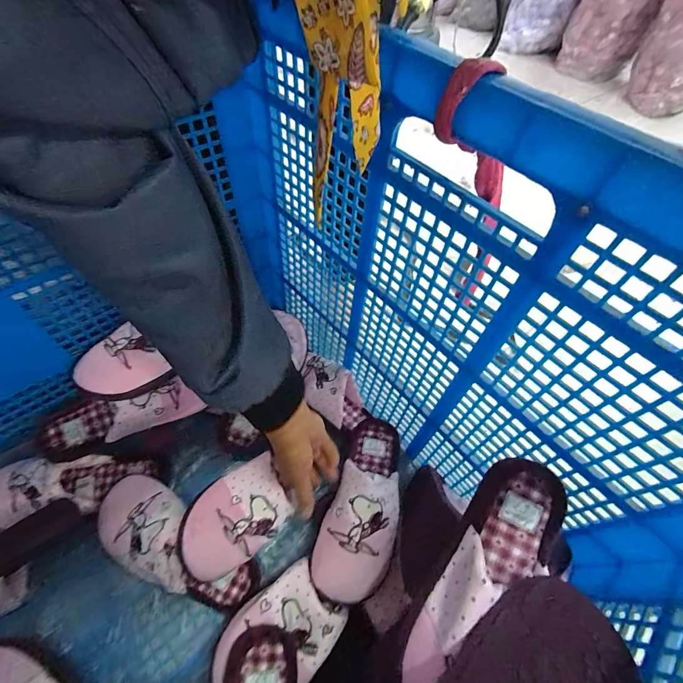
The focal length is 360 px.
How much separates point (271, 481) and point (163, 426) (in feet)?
0.714

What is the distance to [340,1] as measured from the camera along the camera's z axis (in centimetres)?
15.2

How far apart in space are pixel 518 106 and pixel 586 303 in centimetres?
13.7

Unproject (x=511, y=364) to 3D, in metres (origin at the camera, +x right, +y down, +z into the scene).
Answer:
(0.157, 0.022, 0.329)

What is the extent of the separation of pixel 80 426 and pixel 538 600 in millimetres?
577

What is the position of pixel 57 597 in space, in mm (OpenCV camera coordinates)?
(-355, 320, 445)

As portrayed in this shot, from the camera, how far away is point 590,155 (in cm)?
20.3

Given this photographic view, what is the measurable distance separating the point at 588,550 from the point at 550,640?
0.160 meters

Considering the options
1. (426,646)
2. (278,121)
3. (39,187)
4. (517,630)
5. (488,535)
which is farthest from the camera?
(278,121)

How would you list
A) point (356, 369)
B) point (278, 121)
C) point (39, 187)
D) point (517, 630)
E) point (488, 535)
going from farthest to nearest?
1. point (356, 369)
2. point (278, 121)
3. point (488, 535)
4. point (517, 630)
5. point (39, 187)

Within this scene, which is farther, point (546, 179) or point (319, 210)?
point (319, 210)

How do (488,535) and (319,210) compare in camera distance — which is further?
(319,210)

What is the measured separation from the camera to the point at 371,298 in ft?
1.511

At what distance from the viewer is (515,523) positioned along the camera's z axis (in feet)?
1.071

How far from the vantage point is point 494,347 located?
33.4 cm

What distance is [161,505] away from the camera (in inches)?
18.82

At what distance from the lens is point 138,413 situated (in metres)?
0.490

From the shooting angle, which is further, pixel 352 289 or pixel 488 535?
pixel 352 289

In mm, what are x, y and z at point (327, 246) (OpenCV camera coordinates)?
(-19, -128, 476)

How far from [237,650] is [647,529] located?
0.420m

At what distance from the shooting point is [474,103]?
0.784ft

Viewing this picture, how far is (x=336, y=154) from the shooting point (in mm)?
372

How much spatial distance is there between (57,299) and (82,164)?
35.3cm
